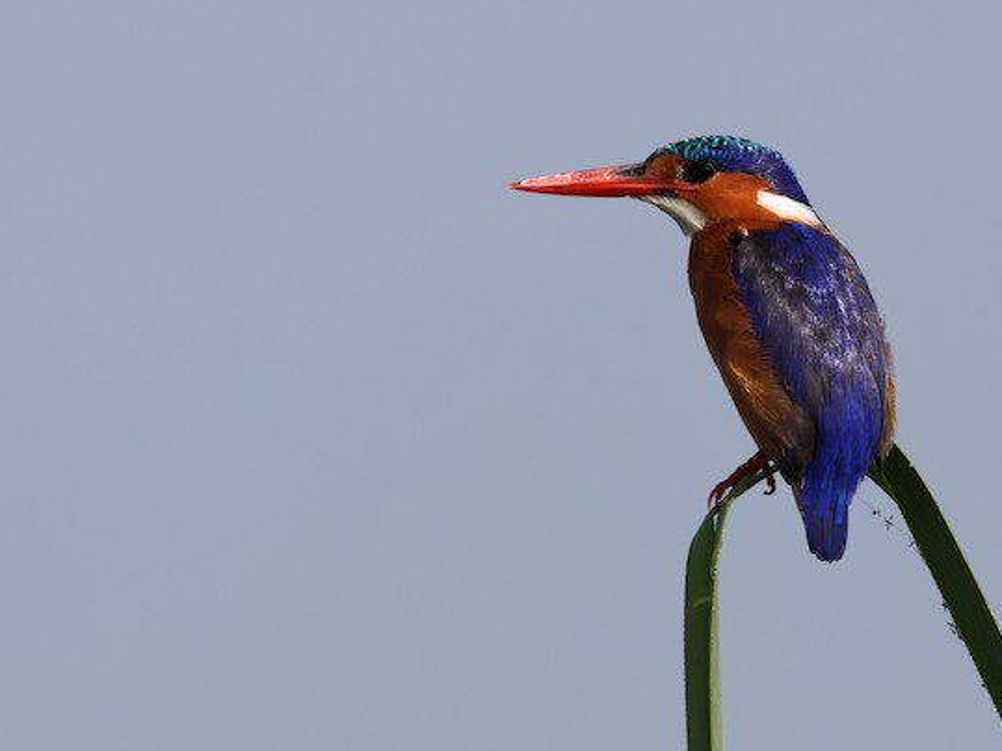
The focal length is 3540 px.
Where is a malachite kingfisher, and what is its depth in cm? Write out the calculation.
Position in the image: (772, 316)
Edge pixels: (683, 142), (843, 553)
Apparent span = sqrt((843 - 683)^2 + (553 - 142)^2) = 441 px
True span ≈ 9.0 cm
Distance from the camera = focal length * true span / apparent span = 3540 * 9.0 / 441 = 72.2 cm
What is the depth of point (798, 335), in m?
0.710
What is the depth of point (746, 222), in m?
0.760
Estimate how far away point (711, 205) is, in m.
0.767
